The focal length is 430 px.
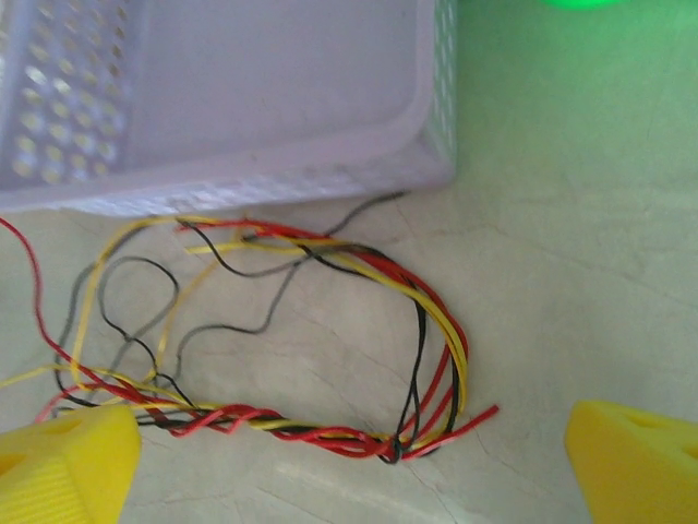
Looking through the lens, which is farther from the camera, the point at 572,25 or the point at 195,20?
the point at 195,20

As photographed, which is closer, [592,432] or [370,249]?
[592,432]

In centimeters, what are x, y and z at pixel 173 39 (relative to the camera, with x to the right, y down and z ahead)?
(-12.1, -16.0, 30.3)

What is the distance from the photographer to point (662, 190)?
0.168 m

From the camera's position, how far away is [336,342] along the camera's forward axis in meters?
0.220

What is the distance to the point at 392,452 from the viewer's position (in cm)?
18.9

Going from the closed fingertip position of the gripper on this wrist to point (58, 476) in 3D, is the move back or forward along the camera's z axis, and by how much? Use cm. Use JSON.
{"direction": "back", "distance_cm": 2.2}

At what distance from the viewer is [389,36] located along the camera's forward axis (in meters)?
0.229

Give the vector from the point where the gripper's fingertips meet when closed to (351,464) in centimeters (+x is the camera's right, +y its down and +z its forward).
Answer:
(0.2, 6.3, 11.5)

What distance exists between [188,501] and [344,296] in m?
0.154

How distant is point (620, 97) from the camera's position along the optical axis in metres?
0.178

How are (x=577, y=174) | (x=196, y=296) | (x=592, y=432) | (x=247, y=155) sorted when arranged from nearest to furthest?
(x=592, y=432), (x=247, y=155), (x=577, y=174), (x=196, y=296)

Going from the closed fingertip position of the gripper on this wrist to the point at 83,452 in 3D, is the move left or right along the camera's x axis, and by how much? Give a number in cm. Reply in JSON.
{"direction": "left", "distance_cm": 4.9}

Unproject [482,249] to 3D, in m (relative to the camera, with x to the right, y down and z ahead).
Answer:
(0.063, -0.006, 0.195)

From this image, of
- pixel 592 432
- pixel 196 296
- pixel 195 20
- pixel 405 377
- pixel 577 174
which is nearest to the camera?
pixel 592 432

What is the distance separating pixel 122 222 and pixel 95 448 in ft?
0.857

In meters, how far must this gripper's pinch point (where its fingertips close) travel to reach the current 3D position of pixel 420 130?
0.087

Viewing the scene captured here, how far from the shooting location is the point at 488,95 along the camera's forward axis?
20.3 cm

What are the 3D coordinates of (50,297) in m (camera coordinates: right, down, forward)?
(-0.231, 0.027, 0.334)

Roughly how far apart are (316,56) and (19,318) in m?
0.317

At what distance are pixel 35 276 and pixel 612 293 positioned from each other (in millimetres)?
399

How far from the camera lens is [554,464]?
0.171 m

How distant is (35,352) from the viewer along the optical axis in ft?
1.092

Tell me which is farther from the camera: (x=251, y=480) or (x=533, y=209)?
(x=251, y=480)

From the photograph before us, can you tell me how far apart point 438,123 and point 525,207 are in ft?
0.198

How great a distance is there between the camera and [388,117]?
22.4 centimetres

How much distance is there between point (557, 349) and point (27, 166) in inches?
11.75
